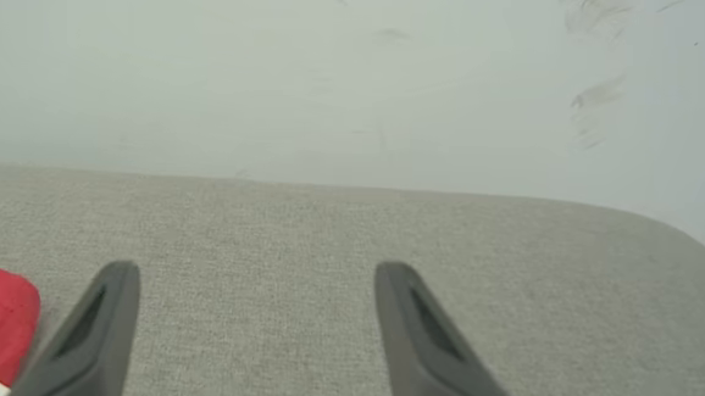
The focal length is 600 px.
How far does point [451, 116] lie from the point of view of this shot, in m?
0.637 metres
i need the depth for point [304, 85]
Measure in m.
0.606 metres
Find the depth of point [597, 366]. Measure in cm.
30.4 centimetres
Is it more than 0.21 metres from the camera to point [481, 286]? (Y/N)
Y
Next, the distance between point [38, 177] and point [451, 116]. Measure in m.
0.405 metres
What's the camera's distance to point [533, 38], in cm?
60.8 centimetres
